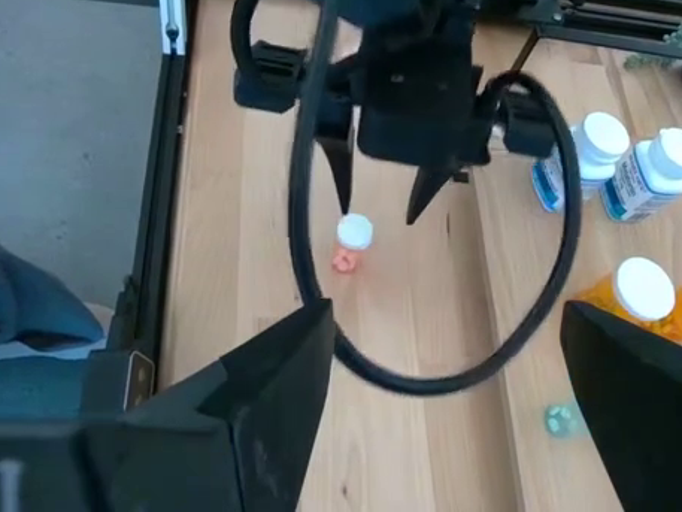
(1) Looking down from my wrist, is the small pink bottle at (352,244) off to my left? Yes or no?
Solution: yes
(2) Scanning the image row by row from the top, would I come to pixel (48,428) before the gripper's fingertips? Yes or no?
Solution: no
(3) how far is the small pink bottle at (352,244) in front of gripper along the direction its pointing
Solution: 0.235 metres
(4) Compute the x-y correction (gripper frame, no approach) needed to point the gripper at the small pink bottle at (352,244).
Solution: left: 0.045 metres, down: 0.071 metres
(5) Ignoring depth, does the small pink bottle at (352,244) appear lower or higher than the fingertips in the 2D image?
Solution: higher
